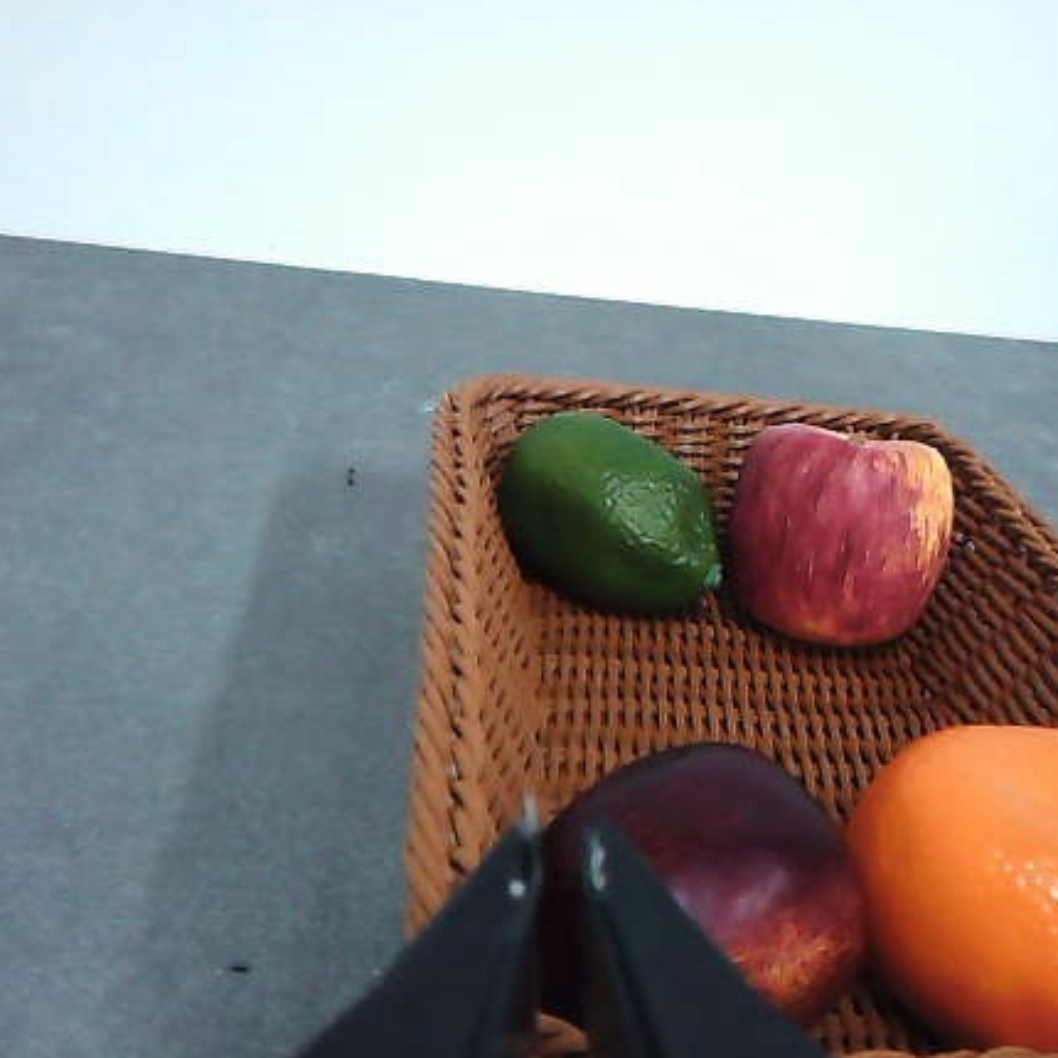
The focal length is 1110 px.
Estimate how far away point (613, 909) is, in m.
0.103
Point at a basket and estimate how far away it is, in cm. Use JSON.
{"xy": [549, 690], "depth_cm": 33.7}
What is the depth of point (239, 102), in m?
0.639
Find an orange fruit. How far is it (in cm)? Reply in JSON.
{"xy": [1046, 886], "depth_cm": 21.2}
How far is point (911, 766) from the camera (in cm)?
24.6
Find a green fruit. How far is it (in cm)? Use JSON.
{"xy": [608, 517], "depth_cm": 35.0}
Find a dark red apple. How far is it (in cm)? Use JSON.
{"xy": [840, 522], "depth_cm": 33.7}
